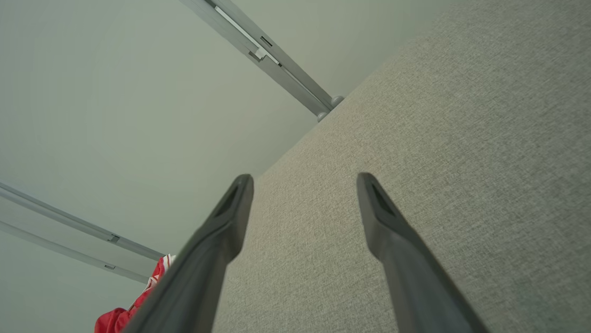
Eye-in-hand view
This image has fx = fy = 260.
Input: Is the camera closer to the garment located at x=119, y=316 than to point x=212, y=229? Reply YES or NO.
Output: NO.
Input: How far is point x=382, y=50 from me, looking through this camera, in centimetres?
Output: 66.8cm.
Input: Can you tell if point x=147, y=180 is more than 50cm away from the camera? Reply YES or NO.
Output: YES.
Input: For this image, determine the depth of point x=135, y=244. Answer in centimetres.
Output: 112.5cm.
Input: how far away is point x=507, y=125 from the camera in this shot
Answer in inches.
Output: 7.3in.
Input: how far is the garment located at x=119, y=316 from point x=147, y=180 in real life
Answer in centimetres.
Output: 51.1cm.
